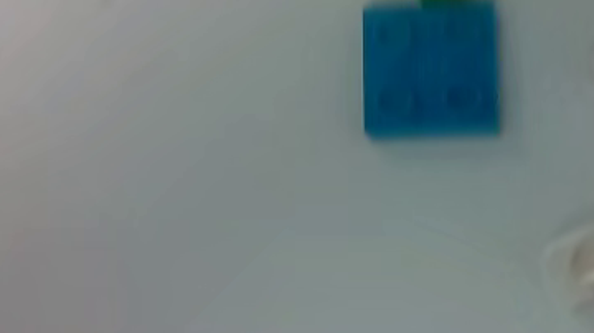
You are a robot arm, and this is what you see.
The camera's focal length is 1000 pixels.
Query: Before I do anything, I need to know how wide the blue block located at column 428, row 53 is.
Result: 1.2 inches.
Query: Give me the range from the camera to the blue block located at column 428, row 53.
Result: 9.0 inches.
